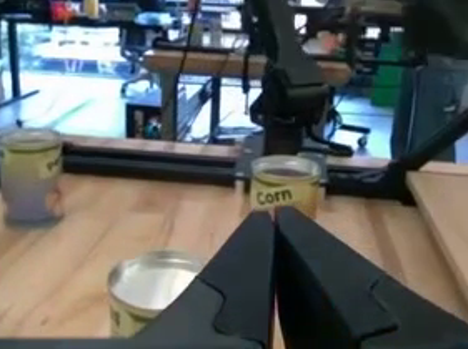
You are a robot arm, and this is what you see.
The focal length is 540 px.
### i wonder if the silver-topped can at x=32, y=147 is wider than 0.04 m
Reply YES or NO.
YES

### Figure out the length of the silver-topped can at x=32, y=147. Reply in plain English.
The physical length of the silver-topped can at x=32, y=147 comes to roughly 0.103 m.

### how far between the silver-topped can at x=32, y=147 and the mid-table can at x=150, y=280
Reply in plain English.
Straight-line distance, the silver-topped can at x=32, y=147 to the mid-table can at x=150, y=280: 0.304 m.

### What distance separates the mid-table can at x=150, y=280 from the camera? Reply in plain English.
The distance between the lens and the mid-table can at x=150, y=280 is 0.317 m.

